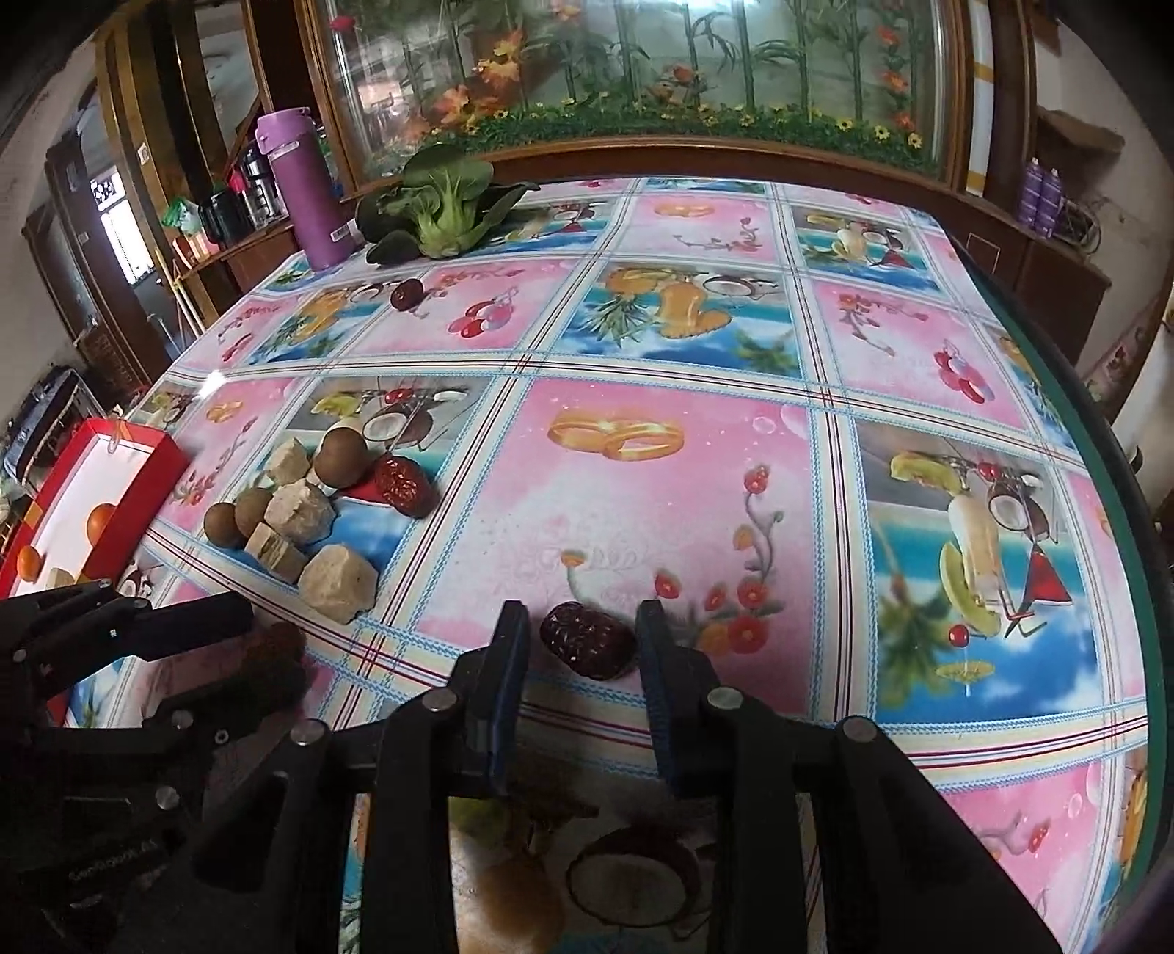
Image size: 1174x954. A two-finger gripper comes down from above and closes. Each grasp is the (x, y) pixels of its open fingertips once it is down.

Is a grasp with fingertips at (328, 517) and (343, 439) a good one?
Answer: No

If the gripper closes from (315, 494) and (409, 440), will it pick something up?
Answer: No

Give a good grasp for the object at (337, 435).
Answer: [[349, 522], [358, 425]]

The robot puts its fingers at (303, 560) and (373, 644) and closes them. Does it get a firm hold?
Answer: No

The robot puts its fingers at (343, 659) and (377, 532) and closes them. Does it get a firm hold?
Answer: Yes

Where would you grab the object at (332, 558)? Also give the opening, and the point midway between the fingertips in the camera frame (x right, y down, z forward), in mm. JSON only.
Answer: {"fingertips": [[302, 640], [384, 539]], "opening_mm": 49, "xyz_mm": [-85, 33, 142]}

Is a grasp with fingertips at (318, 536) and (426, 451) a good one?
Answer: No

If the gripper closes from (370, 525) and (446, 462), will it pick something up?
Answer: Yes

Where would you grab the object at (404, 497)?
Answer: [[371, 529], [445, 459]]

